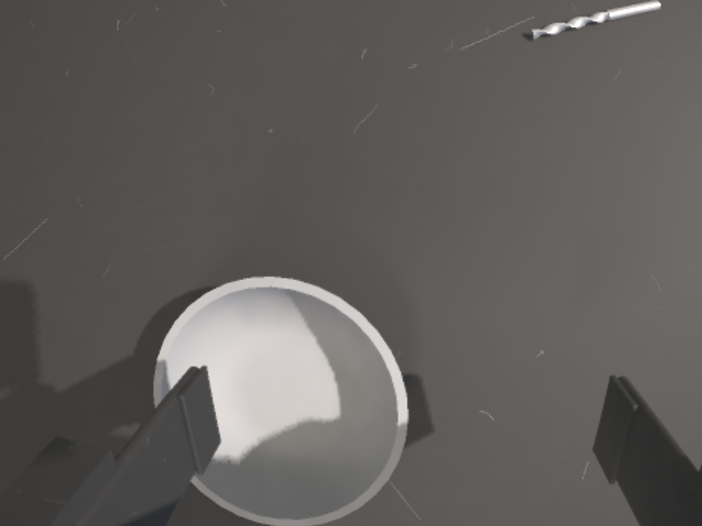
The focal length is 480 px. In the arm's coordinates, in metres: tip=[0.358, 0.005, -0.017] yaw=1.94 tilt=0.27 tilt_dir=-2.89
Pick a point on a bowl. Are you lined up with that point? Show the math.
Bowl: at (290, 400)
Spot straight below the gripper: (405, 391)
Error right in the picture ≈ -0.039 m
Error up in the picture ≈ -0.012 m
Picture right, in the arm's axes = (cos(yaw), sin(yaw)) = (cos(1.94), sin(1.94)) = (-0.361, 0.933)
Picture up, in the arm's axes = (-sin(yaw), cos(yaw)) = (-0.933, -0.361)
Move = error right × picture right + error up × picture up = -0.039 × (-0.361, 0.933) + (-0.012) × (-0.933, -0.361) = (0.025, -0.032) m
Goal = tip + move = (0.358, 0.005) + (0.025, -0.032) = (0.383, -0.027) m
Length of the move = √(0.025² + (-0.032)²) = 0.041 m
Lined up (within 0.02 m)? 0.041 ≥ 0.02, so no
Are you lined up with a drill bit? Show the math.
Drill bit: at (597, 17)
Spot straight below the gripper: (405, 391)
Error right in the picture ≈ 0.073 m
Error up in the picture ≈ 0.137 m
Picture right, in the arm's axes = (cos(yaw), sin(yaw)) = (cos(1.94), sin(1.94)) = (-0.361, 0.933)
Picture up, in the arm's axes = (-sin(yaw), cos(yaw)) = (-0.933, -0.361)
Move = error right × picture right + error up × picture up = 0.073 × (-0.361, 0.933) + 0.137 × (-0.933, -0.361) = (-0.154, 0.019) m
Goal = tip + move = (0.358, 0.005) + (-0.154, 0.019) = (0.204, 0.024) m
Length of the move = √((-0.154)² + 0.019²) = 0.155 m
Lined up (within 0.02 m)? 0.155 ≥ 0.02, so no
